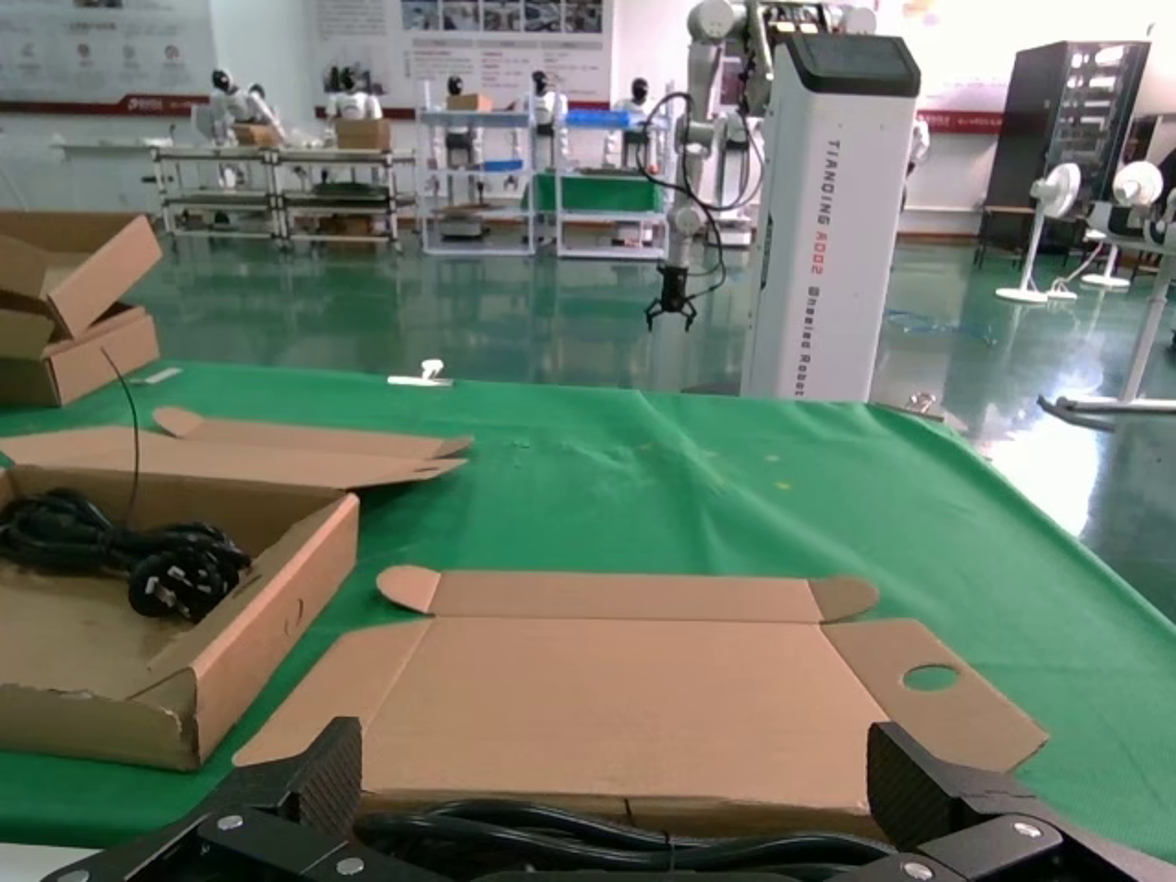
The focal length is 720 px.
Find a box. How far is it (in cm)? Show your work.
Position in the image: (704, 706)
Opposite edges: (290, 695), (1020, 711)
Size in the image = sqrt((1020 - 290)**2 + (711 - 695)**2) = 730 px
Physical size ~ 34.0 cm
Depth = focal length * physical size / size in the image = 720 * 34.0 / 730 = 33.5 cm
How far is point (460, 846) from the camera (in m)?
0.224
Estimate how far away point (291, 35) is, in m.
5.638
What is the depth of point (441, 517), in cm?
53.4
